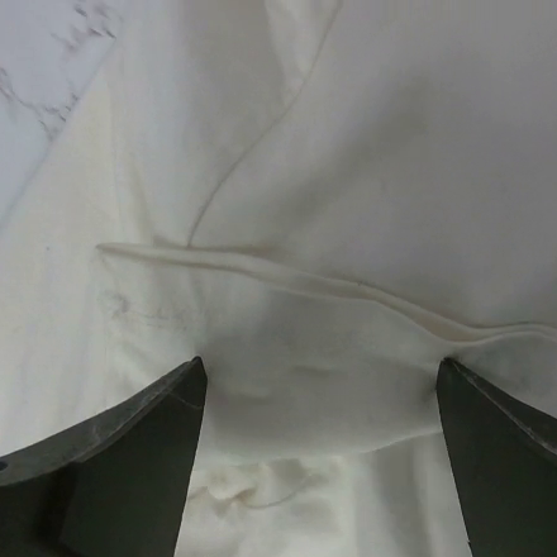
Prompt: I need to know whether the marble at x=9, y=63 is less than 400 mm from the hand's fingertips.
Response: Yes.

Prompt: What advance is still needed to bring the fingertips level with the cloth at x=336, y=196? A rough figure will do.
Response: 0.04 m.

